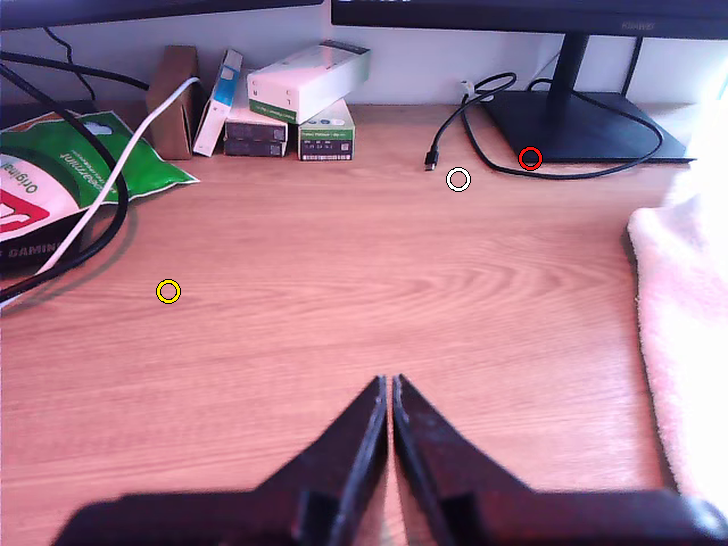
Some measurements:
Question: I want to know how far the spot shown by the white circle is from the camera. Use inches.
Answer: ~18.4 inches

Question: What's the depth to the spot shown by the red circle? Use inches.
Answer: ~19.6 inches

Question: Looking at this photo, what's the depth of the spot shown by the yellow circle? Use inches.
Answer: ~13.2 inches

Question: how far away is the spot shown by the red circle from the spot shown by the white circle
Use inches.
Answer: ~3.3 inches

